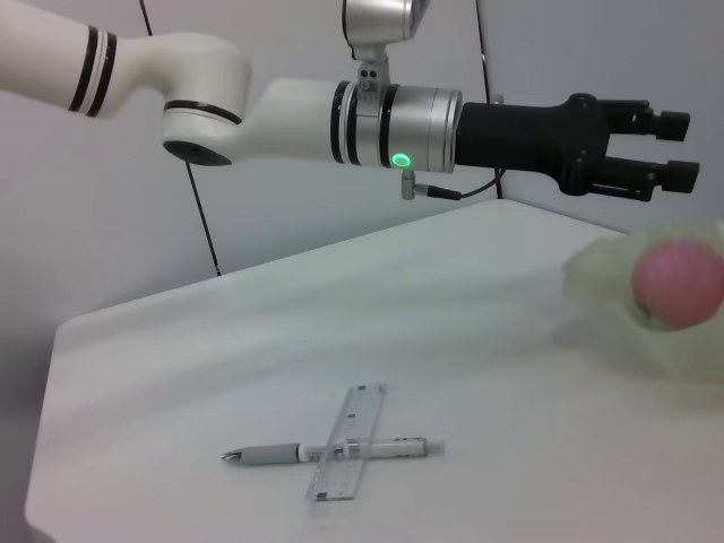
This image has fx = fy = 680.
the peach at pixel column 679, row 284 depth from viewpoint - 18.4 inches
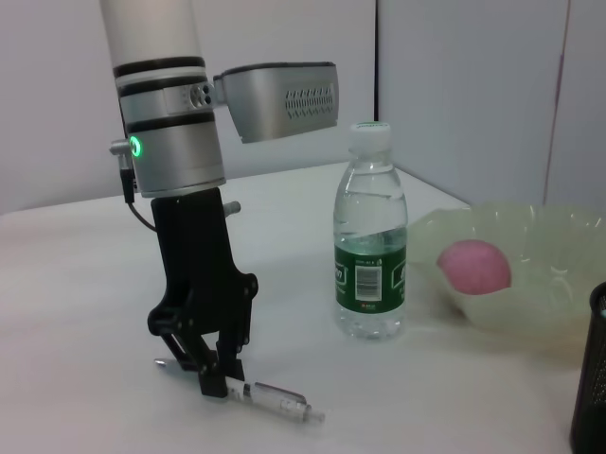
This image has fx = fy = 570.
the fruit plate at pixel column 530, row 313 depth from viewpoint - 17.6 inches
